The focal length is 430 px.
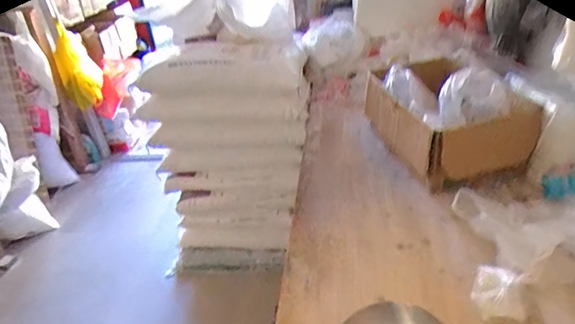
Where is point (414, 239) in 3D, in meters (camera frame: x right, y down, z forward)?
(0.340, 0.207, 1.150)

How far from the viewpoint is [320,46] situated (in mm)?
2093

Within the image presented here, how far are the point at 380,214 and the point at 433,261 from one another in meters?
0.25

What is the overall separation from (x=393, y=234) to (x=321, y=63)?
112.3cm

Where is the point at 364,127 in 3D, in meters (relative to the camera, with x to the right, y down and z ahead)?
(0.311, -0.142, 1.743)

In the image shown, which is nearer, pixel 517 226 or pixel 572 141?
pixel 517 226

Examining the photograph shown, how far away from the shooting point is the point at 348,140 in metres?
1.68

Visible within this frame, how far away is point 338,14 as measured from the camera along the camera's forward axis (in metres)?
2.62

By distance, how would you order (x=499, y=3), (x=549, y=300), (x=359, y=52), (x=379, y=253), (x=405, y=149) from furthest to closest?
(x=359, y=52)
(x=499, y=3)
(x=405, y=149)
(x=379, y=253)
(x=549, y=300)

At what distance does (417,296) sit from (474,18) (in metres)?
1.35

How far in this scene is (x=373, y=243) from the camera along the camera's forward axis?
1.16 meters

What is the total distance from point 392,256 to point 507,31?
931 mm

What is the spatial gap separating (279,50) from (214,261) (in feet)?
3.68

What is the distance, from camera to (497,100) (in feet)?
4.41

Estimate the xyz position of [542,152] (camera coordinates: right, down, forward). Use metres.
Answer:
(0.724, -0.028, 1.220)

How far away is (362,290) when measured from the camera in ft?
3.38

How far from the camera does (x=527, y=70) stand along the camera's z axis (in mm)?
1501

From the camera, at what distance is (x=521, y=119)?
1.21 meters

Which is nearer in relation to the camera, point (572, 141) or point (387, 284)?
point (387, 284)

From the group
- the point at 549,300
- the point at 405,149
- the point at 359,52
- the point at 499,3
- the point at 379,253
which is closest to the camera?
the point at 549,300

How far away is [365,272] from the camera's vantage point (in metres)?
1.08

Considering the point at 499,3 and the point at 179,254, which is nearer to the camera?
the point at 499,3

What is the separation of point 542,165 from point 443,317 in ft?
1.99
